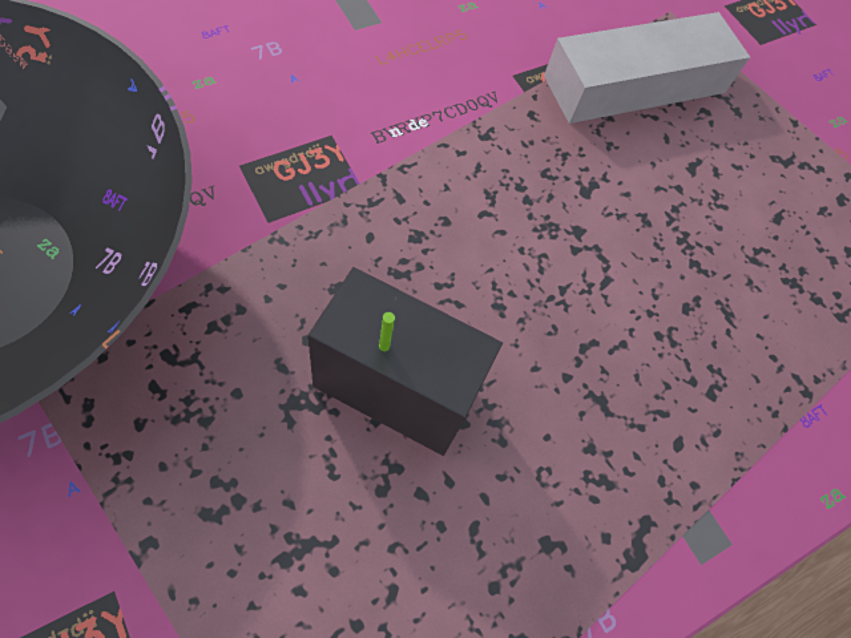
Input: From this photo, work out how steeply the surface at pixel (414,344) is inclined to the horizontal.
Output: 0°
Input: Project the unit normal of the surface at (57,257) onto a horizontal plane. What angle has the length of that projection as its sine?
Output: 0°
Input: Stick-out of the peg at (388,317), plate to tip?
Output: 1.1 in
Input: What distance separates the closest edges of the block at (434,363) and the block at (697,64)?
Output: 7.5 in
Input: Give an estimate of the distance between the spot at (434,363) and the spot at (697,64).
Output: 11.0 in
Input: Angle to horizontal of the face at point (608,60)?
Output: 0°
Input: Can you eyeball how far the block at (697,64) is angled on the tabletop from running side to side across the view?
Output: 19°
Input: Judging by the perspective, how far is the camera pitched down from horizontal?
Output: 64°
